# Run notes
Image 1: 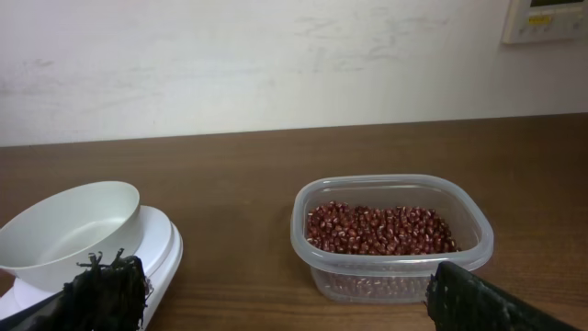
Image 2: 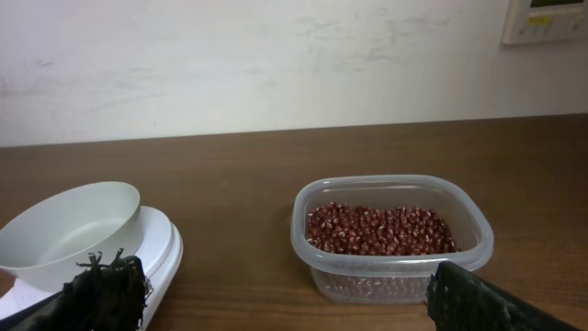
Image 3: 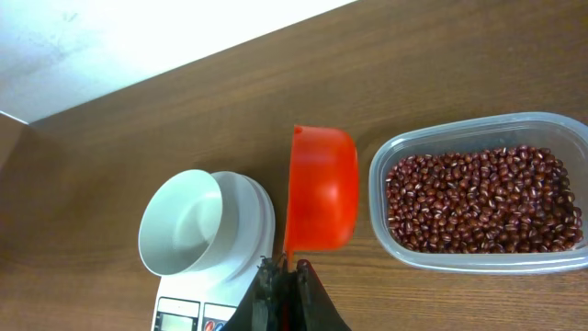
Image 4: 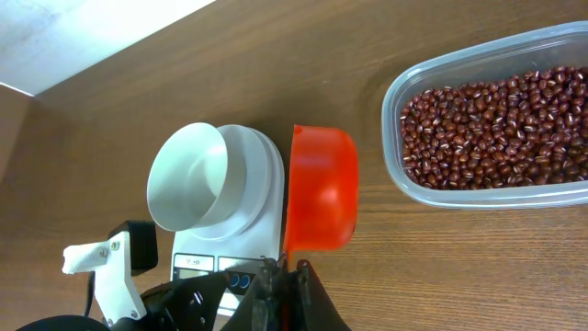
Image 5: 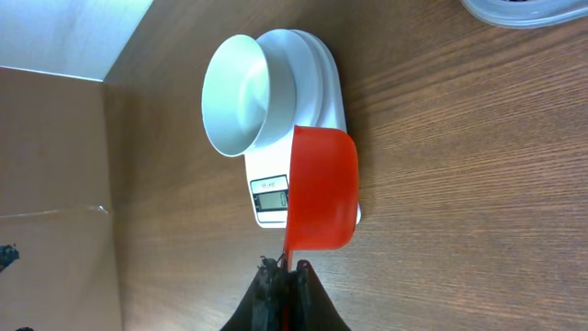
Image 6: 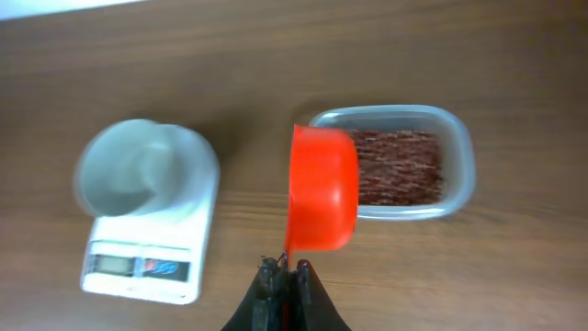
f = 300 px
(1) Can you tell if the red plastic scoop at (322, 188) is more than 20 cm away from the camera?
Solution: no
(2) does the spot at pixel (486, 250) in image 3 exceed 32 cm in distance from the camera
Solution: no
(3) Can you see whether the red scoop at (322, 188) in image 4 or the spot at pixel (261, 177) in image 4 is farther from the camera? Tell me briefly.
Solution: The spot at pixel (261, 177) in image 4 is the more distant one.
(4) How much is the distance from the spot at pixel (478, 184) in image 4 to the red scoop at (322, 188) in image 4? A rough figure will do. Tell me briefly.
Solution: They're about 17 cm apart.
